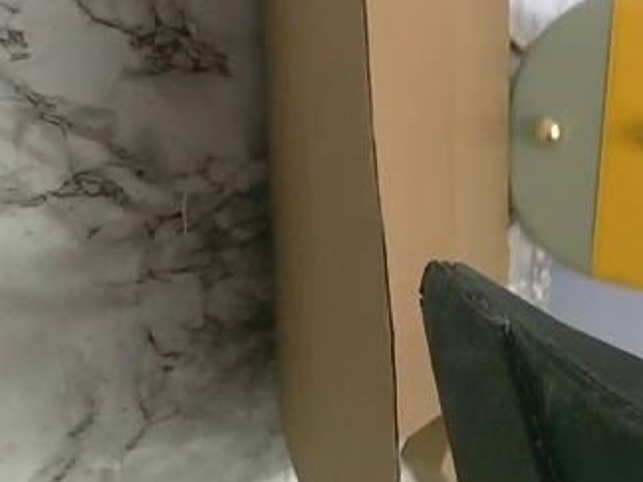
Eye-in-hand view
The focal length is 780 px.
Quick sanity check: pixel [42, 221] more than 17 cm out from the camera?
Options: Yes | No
Yes
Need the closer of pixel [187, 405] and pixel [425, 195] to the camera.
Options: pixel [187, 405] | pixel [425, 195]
pixel [187, 405]
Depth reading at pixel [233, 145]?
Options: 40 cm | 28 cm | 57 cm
40 cm
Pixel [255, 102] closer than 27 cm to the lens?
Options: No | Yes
No
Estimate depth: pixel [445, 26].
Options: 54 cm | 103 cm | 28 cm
54 cm
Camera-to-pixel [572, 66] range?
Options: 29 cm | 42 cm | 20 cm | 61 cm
61 cm
